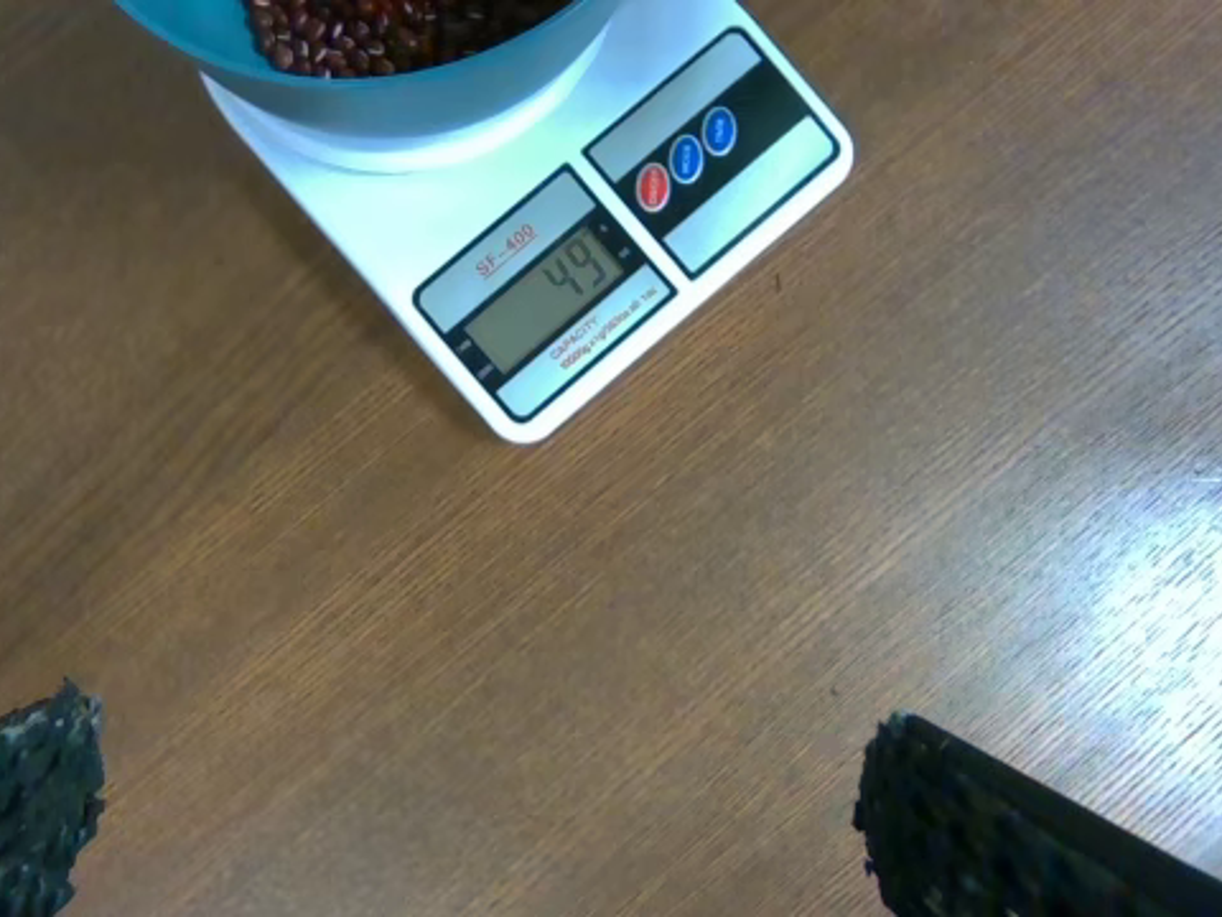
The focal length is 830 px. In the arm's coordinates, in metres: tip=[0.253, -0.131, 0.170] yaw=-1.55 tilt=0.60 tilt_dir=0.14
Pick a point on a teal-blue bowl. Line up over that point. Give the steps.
Teal-blue bowl: at (423, 103)
Going straight down, the gripper lands at: (532, 637)
Error right in the image ≈ -0.026 m
Error up in the image ≈ 0.138 m
Image right, in the arm's axes = (cos(yaw), sin(yaw)) = (cos(-1.55), sin(-1.55)) = (0.021, -1.000)
Image up, in the arm's axes = (-sin(yaw), cos(yaw)) = (1.000, 0.021)
Move = error right * image right + error up * image up = -0.026 * (0.021, -1.000) + 0.138 * (1.000, 0.021) = (0.137, 0.029) m
New position = tip + move = (0.253, -0.131) + (0.137, 0.029) = (0.390, -0.102) m
Distance to move = sqrt(0.137^2 + 0.029^2) = 0.140 m
Lined up to begin with (within 0.02 m)? 0.140 >= 0.02, so no
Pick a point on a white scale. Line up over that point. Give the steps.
White scale: at (540, 230)
Going straight down, the gripper lands at: (532, 637)
Error right in the image ≈ 0.003 m
Error up in the image ≈ 0.131 m
Image right, in the arm's axes = (cos(yaw), sin(yaw)) = (cos(-1.55), sin(-1.55)) = (0.021, -1.000)
Image up, in the arm's axes = (-sin(yaw), cos(yaw)) = (1.000, 0.021)
Move = error right * image right + error up * image up = 0.003 * (0.021, -1.000) + 0.131 * (1.000, 0.021) = (0.131, 0.000) m
New position = tip + move = (0.253, -0.131) + (0.131, 0.000) = (0.384, -0.131) m
Distance to move = sqrt(0.131^2 + 0.000^2) = 0.131 m
Lined up to begin with (within 0.02 m)? 0.131 >= 0.02, so no
